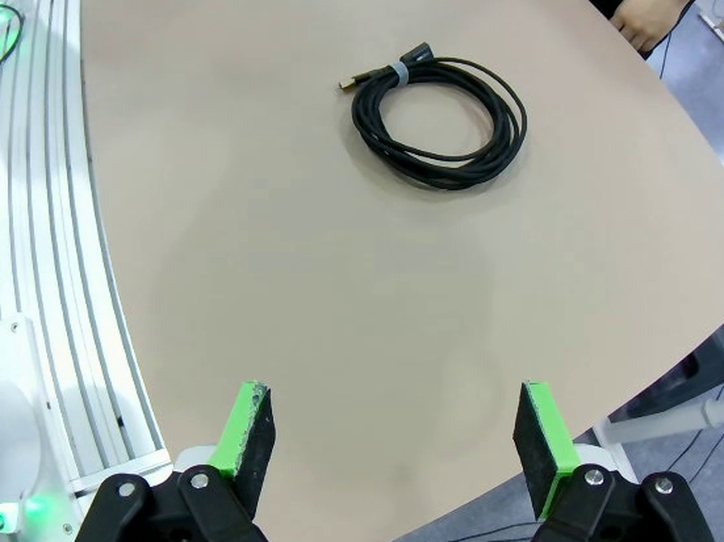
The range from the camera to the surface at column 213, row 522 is 7.9 centimetres.
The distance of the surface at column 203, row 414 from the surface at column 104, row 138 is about 24.1 centimetres.
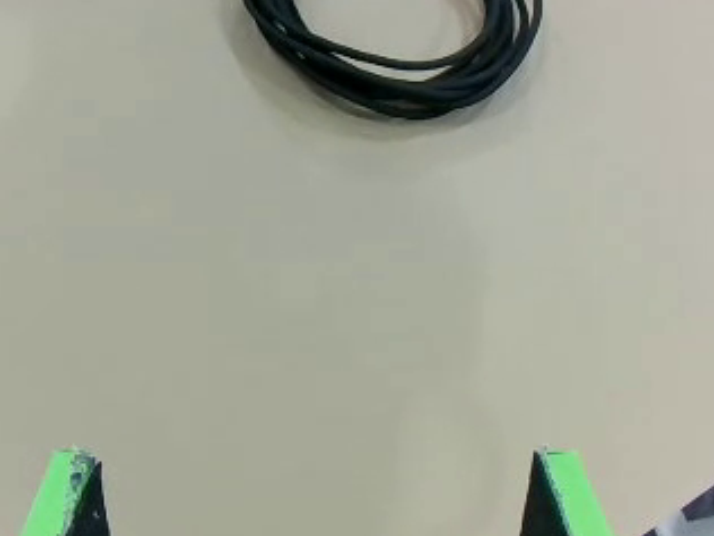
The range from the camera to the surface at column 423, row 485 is 30.2 centimetres.
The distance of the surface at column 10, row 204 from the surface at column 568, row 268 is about 23.7 centimetres.
